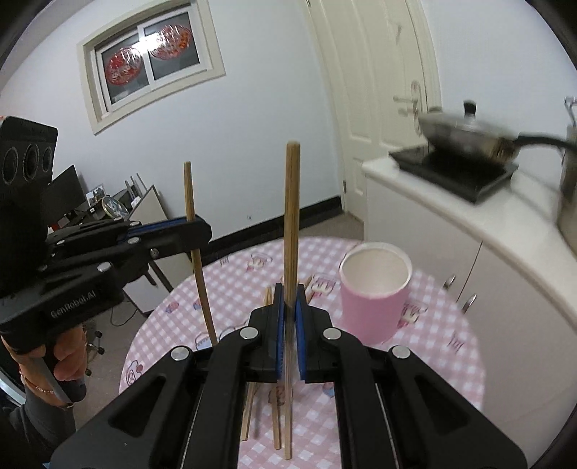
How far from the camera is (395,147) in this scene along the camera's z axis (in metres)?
1.02

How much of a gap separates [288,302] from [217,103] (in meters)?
1.54

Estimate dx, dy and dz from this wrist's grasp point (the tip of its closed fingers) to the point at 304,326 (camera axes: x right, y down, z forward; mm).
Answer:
(6, 1, -42)

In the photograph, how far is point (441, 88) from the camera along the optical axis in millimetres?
574

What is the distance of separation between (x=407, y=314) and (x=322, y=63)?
5.387 feet

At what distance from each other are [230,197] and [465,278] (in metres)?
1.54

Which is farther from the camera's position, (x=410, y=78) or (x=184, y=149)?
(x=184, y=149)

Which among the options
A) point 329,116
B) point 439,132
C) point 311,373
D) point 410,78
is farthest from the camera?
point 329,116

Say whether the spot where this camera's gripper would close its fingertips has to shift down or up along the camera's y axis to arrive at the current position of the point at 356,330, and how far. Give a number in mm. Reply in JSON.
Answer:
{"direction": "down", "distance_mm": 80}

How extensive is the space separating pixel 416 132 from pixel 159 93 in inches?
61.02

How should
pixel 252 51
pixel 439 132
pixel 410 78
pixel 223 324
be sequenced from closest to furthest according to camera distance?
pixel 223 324 < pixel 439 132 < pixel 410 78 < pixel 252 51

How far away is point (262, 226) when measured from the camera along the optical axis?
1802 millimetres

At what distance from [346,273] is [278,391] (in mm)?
172

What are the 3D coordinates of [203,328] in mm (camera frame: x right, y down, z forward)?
(-141, 156, 332)

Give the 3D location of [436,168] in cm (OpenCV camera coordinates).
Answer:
(33.7, -15.2, 40.5)

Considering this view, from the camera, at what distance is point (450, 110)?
0.59 meters

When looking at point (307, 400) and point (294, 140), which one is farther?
point (294, 140)

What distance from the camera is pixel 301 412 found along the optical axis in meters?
0.20

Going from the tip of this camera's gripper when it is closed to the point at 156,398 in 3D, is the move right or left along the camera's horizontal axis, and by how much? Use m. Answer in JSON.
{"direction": "left", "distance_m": 0.043}

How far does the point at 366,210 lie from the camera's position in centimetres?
64.5

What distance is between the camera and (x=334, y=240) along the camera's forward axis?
1.486 feet

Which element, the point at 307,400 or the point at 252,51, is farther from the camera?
the point at 252,51

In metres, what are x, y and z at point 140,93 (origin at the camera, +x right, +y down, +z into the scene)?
(-1.046, -1.008, 1.083)

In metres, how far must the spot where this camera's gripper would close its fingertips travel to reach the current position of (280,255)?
0.32

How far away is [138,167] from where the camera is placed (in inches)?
49.95

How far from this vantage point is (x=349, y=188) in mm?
1688

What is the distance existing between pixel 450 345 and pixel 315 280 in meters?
0.24
